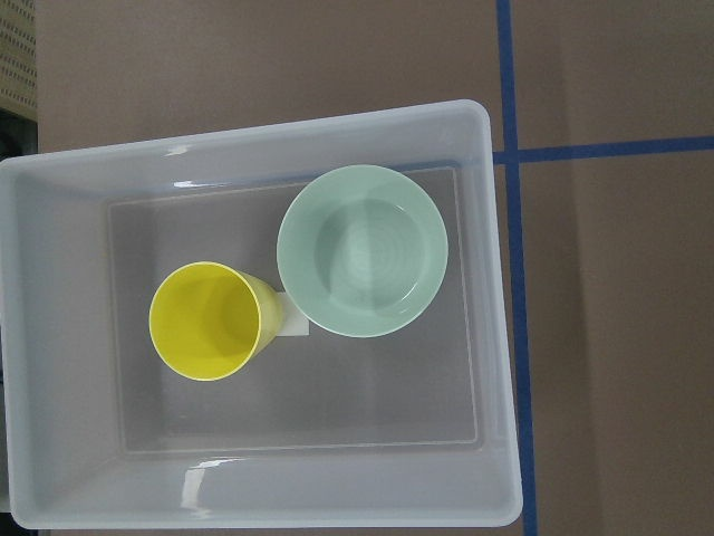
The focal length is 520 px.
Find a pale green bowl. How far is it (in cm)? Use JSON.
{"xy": [363, 248], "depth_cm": 40.2}
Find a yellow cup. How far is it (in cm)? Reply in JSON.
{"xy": [205, 319], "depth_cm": 39.4}
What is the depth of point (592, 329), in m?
0.379
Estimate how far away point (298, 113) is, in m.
0.416
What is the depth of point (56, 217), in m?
0.382
